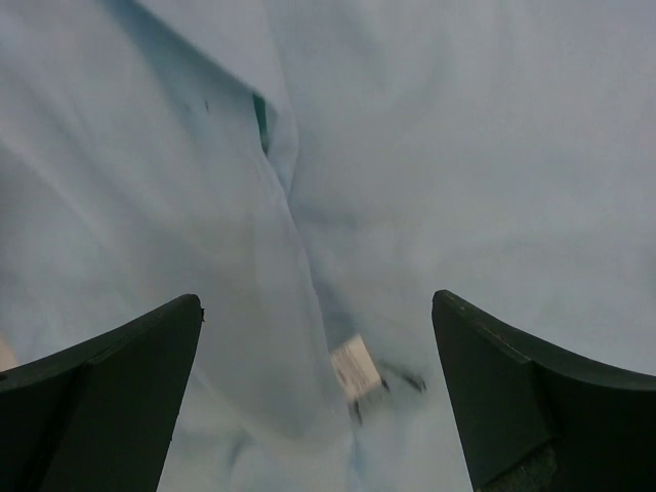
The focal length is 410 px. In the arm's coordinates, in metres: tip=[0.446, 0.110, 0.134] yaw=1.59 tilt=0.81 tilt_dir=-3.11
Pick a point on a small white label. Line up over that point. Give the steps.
Small white label: at (356, 369)
Going straight down, the gripper lands at: (323, 269)
Gap right in the picture ~ 0.020 m
Gap up in the picture ~ -0.064 m
Picture right, in the arm's axes = (cos(yaw), sin(yaw)) = (cos(1.59), sin(1.59)) = (-0.019, 1.000)
Picture up, in the arm's axes = (-sin(yaw), cos(yaw)) = (-1.000, -0.019)
Move = gap right * picture right + gap up * picture up = 0.020 * (-0.019, 1.000) + (-0.064) * (-1.000, -0.019) = (0.064, 0.021) m
Goal = tip + move = (0.446, 0.110) + (0.064, 0.021) = (0.510, 0.131) m
Length of the move = sqrt(0.064**2 + 0.021**2) = 0.067 m
Already lined up (within 0.02 m)? 0.067 >= 0.02, so no
